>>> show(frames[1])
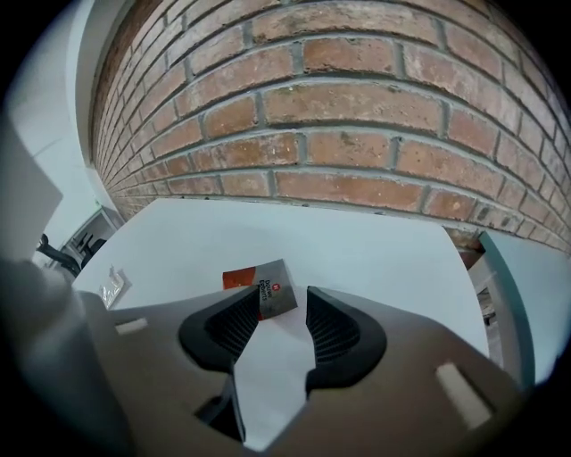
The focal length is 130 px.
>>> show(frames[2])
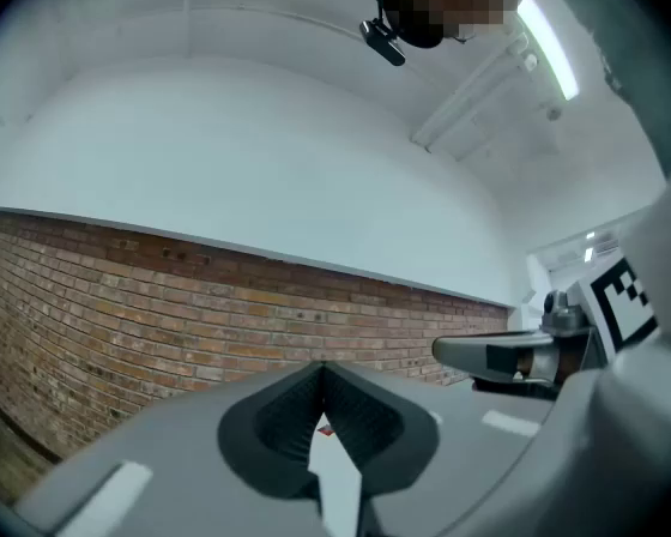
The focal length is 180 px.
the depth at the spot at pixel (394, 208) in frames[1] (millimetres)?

about 166 millimeters

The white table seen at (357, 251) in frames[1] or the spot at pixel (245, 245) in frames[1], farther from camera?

the spot at pixel (245, 245) in frames[1]

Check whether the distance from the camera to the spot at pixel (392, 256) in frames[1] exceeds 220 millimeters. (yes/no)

no

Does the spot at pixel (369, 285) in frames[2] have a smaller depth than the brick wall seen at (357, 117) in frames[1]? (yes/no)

no

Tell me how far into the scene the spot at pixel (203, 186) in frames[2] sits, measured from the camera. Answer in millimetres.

about 585 millimeters

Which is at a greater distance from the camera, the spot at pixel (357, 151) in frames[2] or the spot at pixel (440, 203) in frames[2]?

the spot at pixel (440, 203) in frames[2]

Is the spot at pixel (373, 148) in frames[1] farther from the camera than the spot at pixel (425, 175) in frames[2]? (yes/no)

no

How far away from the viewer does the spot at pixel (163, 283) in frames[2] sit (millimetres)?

about 558 millimeters

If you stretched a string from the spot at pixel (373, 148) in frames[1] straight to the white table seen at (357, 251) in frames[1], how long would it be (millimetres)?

about 127 millimeters

